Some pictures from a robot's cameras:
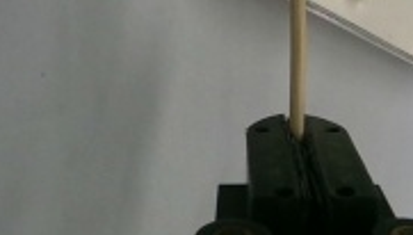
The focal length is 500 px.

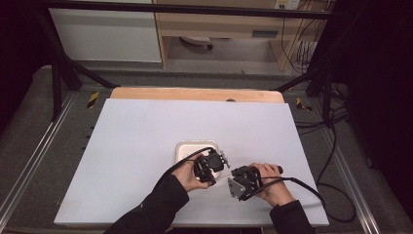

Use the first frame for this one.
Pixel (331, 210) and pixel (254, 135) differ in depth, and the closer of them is pixel (331, 210).
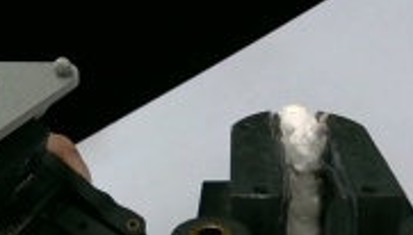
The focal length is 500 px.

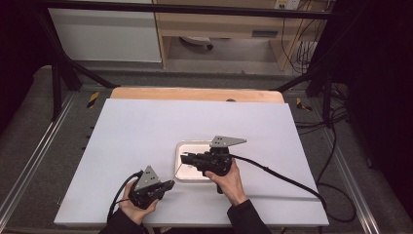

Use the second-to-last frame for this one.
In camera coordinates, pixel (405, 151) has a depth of 11.3 inches.
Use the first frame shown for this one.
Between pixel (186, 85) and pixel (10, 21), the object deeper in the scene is pixel (186, 85).
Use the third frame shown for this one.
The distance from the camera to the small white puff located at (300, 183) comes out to 3.6 inches.
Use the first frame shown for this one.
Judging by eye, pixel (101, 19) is 4.9 inches from the camera.
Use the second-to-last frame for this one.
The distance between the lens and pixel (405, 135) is 11.7 inches.
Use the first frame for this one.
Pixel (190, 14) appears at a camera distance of 5.5 inches.
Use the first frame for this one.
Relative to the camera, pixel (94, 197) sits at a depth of 5.1 inches.
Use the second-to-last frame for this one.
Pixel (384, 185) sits 2.9 inches from the camera.
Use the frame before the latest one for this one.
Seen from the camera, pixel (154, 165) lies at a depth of 16.1 inches.
